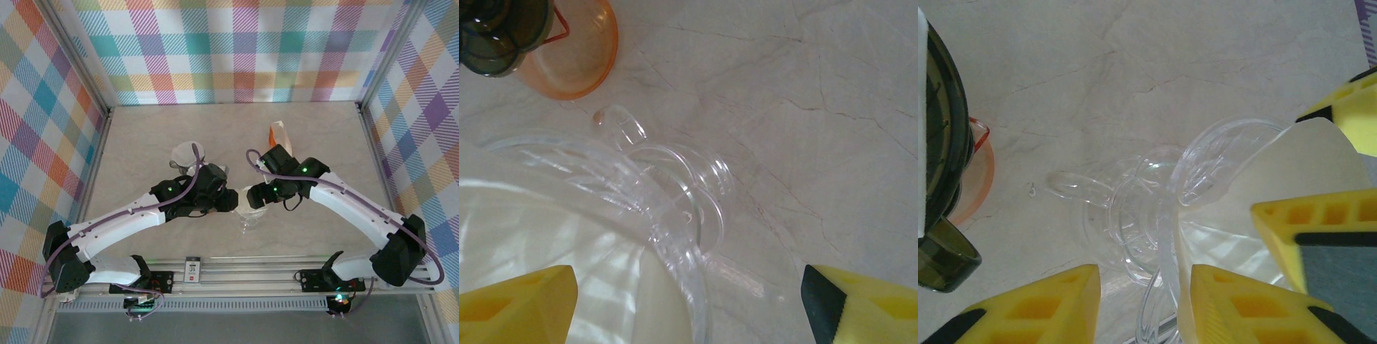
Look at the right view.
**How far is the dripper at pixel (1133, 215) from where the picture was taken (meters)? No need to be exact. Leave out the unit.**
0.28

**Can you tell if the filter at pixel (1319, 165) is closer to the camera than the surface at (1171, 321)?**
Yes.

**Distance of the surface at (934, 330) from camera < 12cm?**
No.

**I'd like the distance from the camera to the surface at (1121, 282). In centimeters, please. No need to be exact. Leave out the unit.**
27

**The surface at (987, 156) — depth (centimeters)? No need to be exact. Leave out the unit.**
23

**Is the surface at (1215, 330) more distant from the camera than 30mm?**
Yes.

